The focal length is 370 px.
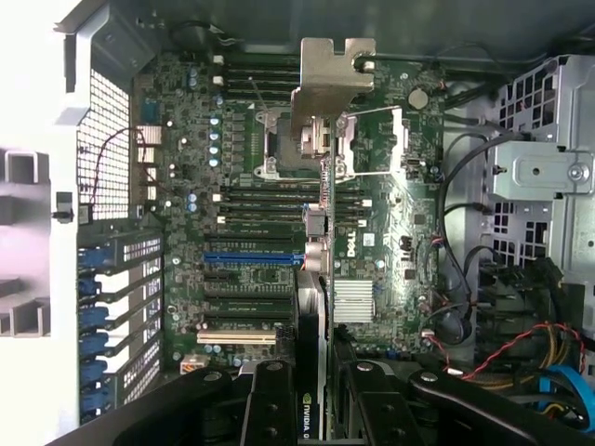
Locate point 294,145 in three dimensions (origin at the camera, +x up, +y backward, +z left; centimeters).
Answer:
(8.3, -37.0, 0.3)

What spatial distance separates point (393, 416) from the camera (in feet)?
0.262

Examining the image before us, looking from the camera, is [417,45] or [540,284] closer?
[540,284]

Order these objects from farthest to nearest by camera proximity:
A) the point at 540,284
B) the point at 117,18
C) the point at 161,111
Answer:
the point at 161,111, the point at 540,284, the point at 117,18

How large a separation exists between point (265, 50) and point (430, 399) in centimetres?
35.3

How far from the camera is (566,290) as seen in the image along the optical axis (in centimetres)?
30.5

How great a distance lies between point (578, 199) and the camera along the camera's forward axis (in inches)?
12.00

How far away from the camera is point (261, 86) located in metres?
0.367

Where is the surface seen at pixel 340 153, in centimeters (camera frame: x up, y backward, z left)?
(7.4, -36.7, -4.4)

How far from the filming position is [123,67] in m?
0.294

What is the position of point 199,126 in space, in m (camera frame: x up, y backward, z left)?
(0.101, -0.368, 0.098)

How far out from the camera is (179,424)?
0.089m

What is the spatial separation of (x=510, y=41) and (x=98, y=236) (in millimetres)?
388

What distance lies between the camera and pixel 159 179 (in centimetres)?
36.4

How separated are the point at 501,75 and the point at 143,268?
0.404 m

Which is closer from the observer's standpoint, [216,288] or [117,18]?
[117,18]

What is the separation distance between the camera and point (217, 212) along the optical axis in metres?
0.367

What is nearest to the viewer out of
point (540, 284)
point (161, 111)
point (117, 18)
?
point (117, 18)

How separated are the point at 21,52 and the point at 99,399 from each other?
1.175ft

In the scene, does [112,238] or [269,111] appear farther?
[269,111]

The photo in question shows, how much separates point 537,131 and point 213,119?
0.302m

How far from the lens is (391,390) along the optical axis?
0.092 metres

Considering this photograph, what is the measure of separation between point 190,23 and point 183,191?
15.2cm
